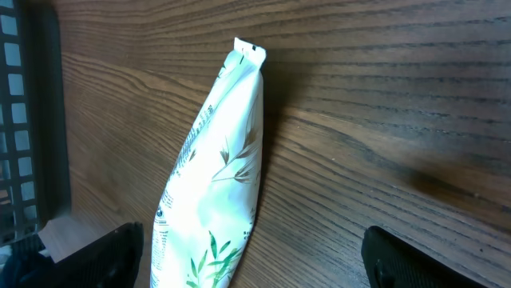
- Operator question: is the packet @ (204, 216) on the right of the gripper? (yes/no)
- No.
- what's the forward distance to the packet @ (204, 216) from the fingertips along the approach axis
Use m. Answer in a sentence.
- The along-axis distance from the fingertips to the packet @ (204, 216) works out to 0.04 m.
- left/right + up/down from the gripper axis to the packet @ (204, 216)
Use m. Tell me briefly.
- The gripper should go 0.03 m left and 0.03 m down.
